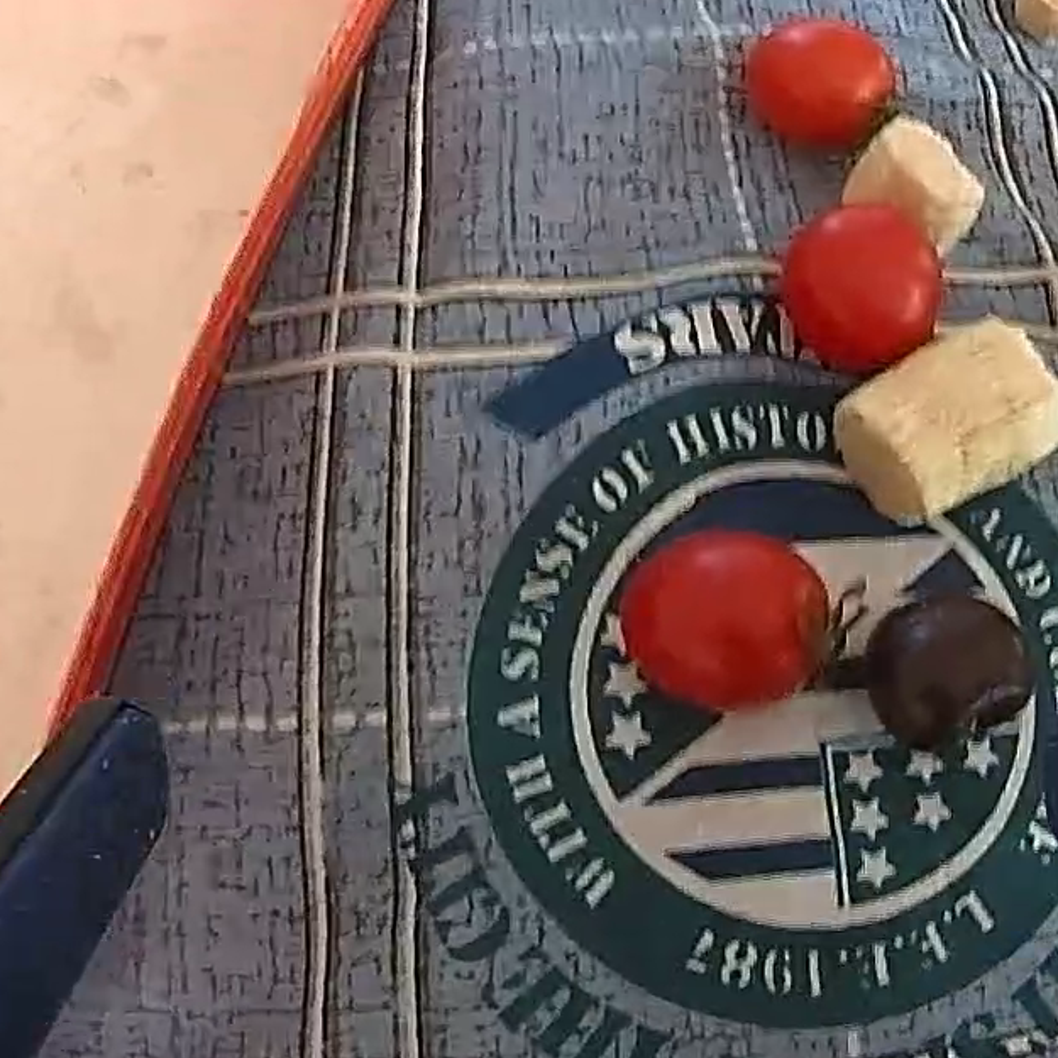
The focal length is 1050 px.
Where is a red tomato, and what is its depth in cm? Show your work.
Position in the image: (725, 622)
Opposite edges: (620, 620), (830, 620)
Span in the image = 830 - 620 = 210 px
Physical span: about 3.3 cm
Distance = focal length * physical span / span in the image = 1050 * 3.3 / 210 = 16.5 cm
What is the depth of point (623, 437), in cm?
19.5
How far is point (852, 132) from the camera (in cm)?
21.8
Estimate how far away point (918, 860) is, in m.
0.16
